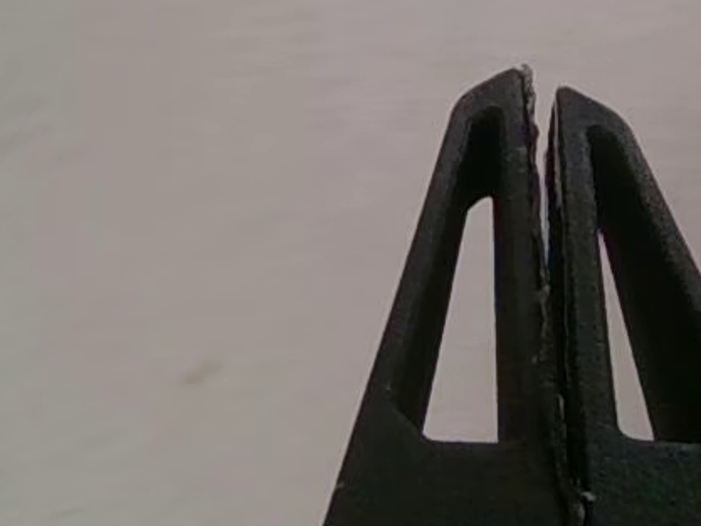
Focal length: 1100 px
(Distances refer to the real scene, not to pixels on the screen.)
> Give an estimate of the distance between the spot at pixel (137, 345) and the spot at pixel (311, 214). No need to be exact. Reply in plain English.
Measured point to point, the spot at pixel (137, 345) and the spot at pixel (311, 214) are 10 cm apart.
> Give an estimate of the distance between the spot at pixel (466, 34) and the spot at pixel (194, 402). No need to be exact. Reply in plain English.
Measured point to point, the spot at pixel (466, 34) and the spot at pixel (194, 402) are 23 cm apart.
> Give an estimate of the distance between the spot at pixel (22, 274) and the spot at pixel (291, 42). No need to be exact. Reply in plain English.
Measured point to point, the spot at pixel (22, 274) and the spot at pixel (291, 42) are 17 cm apart.
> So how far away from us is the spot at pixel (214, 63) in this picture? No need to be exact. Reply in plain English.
The spot at pixel (214, 63) is at a depth of 55 cm.
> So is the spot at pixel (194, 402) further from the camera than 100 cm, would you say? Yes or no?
no
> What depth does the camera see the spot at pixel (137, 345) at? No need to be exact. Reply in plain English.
The range from the camera to the spot at pixel (137, 345) is 48 cm.
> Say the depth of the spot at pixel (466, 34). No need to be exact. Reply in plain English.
In camera coordinates, the spot at pixel (466, 34) has a depth of 55 cm.
